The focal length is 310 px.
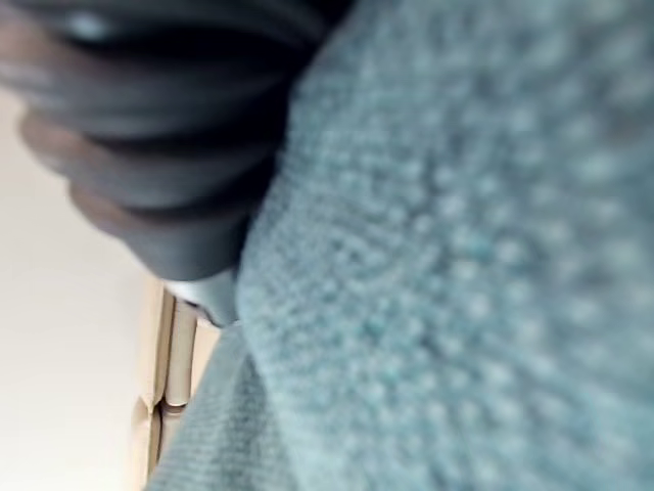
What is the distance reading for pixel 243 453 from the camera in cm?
6.8

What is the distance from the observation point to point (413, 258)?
4.3 centimetres

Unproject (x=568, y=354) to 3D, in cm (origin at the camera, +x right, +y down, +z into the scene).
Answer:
(3.7, 1.4, 4.6)

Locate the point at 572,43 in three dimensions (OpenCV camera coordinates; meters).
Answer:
(0.022, -0.019, 0.026)

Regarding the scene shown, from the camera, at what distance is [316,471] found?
2.27 inches

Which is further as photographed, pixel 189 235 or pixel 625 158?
pixel 189 235

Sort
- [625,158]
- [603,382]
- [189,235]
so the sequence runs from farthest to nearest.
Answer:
1. [189,235]
2. [603,382]
3. [625,158]

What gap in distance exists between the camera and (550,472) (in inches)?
2.14

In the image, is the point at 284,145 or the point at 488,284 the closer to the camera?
the point at 488,284

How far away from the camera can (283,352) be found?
0.214ft

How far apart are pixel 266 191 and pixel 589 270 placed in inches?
2.25

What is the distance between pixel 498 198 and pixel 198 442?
0.087 m

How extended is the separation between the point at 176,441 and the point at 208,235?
6.1 cm

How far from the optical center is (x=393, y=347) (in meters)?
0.045

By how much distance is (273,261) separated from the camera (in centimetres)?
6.9

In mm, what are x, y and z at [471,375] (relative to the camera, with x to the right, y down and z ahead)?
(21, 16, 42)

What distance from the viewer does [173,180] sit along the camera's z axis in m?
0.062

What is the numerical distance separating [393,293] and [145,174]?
53 mm

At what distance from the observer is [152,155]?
58 mm

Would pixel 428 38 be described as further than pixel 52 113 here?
No

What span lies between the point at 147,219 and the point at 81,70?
0.033 m

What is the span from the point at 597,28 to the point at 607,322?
0.032 metres

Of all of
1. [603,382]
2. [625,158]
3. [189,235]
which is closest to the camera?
[625,158]
